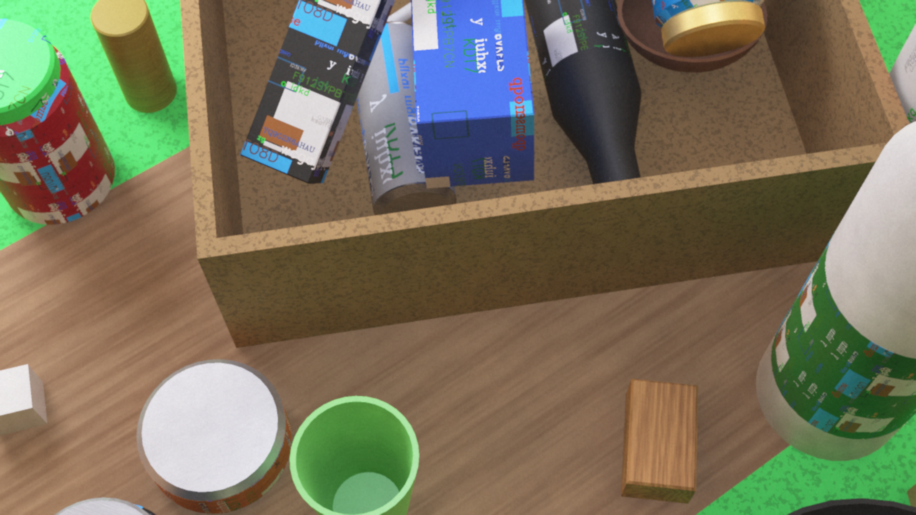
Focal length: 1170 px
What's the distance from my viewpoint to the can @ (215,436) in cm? Somewhere near 66.4 centimetres.
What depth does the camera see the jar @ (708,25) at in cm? I'd estimate 70.5 centimetres.
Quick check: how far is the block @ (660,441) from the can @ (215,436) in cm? Roughly 25.3 centimetres in a straight line.
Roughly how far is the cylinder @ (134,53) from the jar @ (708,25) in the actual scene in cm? It's about 36.0 centimetres.
